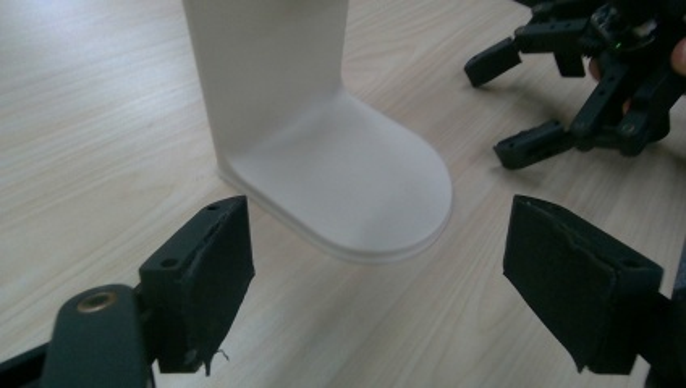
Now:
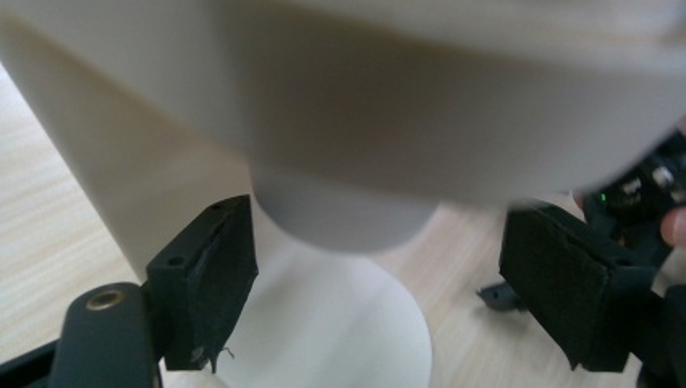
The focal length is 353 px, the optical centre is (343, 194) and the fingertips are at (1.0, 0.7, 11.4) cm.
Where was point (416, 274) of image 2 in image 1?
[440, 136]
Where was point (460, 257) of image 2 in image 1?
[479, 129]
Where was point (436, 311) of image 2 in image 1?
[456, 165]
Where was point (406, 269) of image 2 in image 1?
[432, 131]
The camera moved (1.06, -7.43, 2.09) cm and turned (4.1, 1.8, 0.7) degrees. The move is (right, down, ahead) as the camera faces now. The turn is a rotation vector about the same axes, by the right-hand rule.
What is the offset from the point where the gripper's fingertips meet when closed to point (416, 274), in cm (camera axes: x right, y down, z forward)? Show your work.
Same point in image 1: (440, 136)
Lens distortion: small
Without the rotation = (440, 136) rotated by (-4.1, -1.8, -0.7) degrees = (427, 161)
Disparity in y = 161 − 274 = -113 px
Pixels from centre = 161 − 194 = -33 px
Depth = (focal length × move down − pixels from centre × move ahead) ÷ disparity = (353 × (-7.43) − (-33) × 2.09) ÷ (-113) = (-2622.79 − (-68.97)) ÷ (-113) = -2553.82 ÷ (-113) = 22.6 cm
Right of the camera = (x − centre x) × depth ÷ focal length = (416 − 343) × 22.6 ÷ 353 = 4.7 cm
Down from the camera = (y − centre y) × depth ÷ focal length = (274 − 194) × 22.6 ÷ 353 = 5.1 cm
Offset = (right, down, depth) − fingertips = (4.7, 5.1, 22.6) − (1.0, 0.7, 11.4) = (3.7, 4.4, 11.2) cm
Between the fingers? no
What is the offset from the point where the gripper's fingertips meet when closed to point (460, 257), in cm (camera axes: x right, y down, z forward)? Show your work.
Same point in image 1: (479, 129)
Lens distortion: small
Without the rotation = (479, 129) rotated by (-4.1, -1.8, -0.7) degrees = (464, 154)
Disparity in y = 154 − 257 = -103 px
Pixels from centre = 154 − 194 = -40 px
Depth = (focal length × move down − pixels from centre × move ahead) ÷ disparity = (353 × (-7.43) − (-40) × 2.09) ÷ (-103) = (-2622.79 − (-83.6)) ÷ (-103) = -2539.19 ÷ (-103) = 24.7 cm
Right of the camera = (x − centre x) × depth ÷ focal length = (460 − 343) × 24.7 ÷ 353 = 8.2 cm
Down from the camera = (y − centre y) × depth ÷ focal length = (257 − 194) × 24.7 ÷ 353 = 4.4 cm
Offset = (right, down, depth) − fingertips = (8.2, 4.4, 24.7) − (1.0, 0.7, 11.4) = (7.2, 3.7, 13.3) cm
Between the fingers? no
